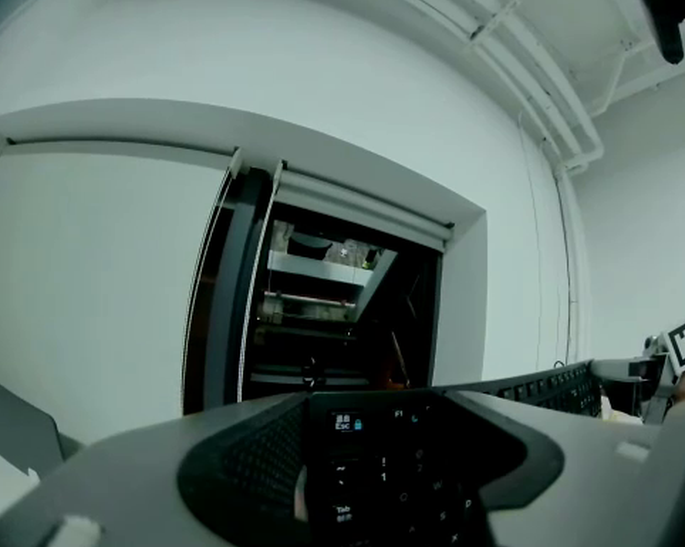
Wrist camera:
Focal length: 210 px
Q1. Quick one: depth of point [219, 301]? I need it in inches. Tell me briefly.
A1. From the viewpoint of this photo, point [219, 301] is 23.5 inches away.

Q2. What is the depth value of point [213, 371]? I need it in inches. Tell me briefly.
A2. From the viewpoint of this photo, point [213, 371] is 21.9 inches away.

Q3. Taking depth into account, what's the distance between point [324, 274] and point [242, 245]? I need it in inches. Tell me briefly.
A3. From point [324, 274] to point [242, 245] it is 47.3 inches.

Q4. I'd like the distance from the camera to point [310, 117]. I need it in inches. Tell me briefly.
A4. Along the camera's viewing axis, point [310, 117] is 20.4 inches out.

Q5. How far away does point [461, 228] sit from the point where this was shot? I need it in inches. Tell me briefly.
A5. The z-distance from the camera to point [461, 228] is 31.8 inches.

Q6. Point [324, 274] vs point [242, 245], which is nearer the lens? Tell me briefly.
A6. Of point [324, 274] and point [242, 245], the camera is closer to point [242, 245].

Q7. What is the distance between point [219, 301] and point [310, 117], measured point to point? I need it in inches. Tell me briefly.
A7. The direct distance between point [219, 301] and point [310, 117] works out to 22.3 inches.

